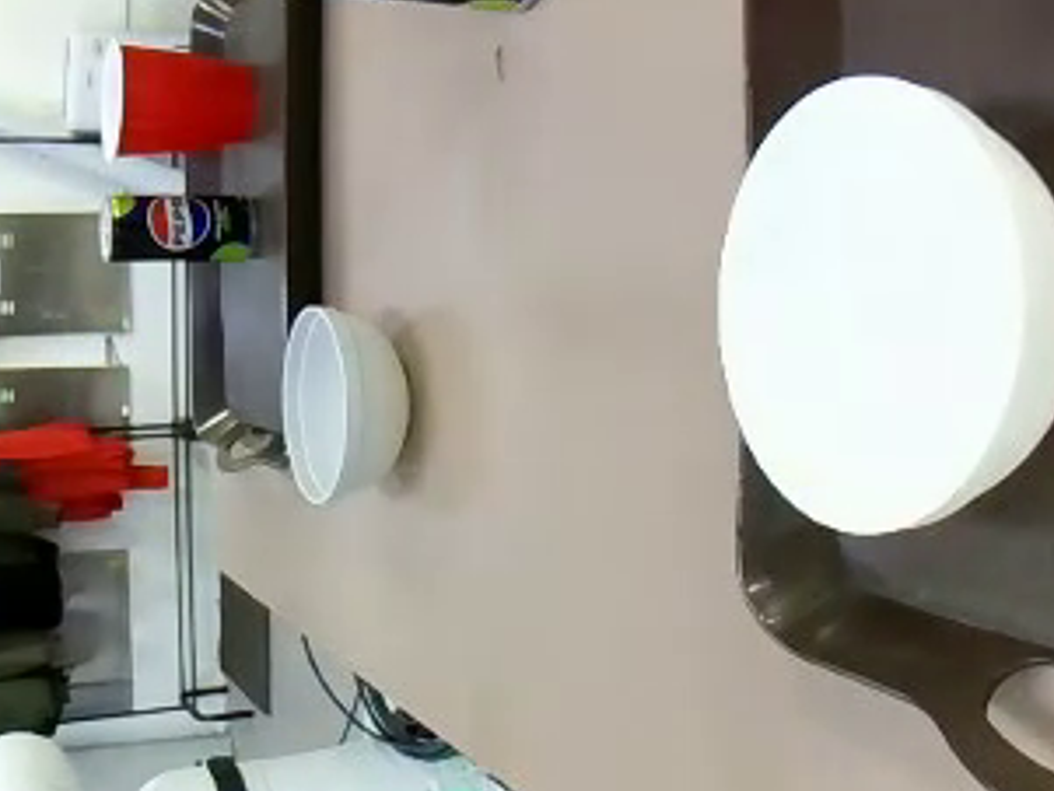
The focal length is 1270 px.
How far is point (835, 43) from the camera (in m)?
0.360
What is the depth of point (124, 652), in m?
4.443
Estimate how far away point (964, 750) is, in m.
0.298
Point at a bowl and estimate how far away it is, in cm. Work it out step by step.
Position in the image: (341, 372)
Opposite edges: (344, 313), (344, 495)
Apparent size = 495 - 313 = 182 px
Real size ~ 9.9 cm
Depth = focal length * real size / apparent size = 1270 * 9.9 / 182 = 69.1 cm
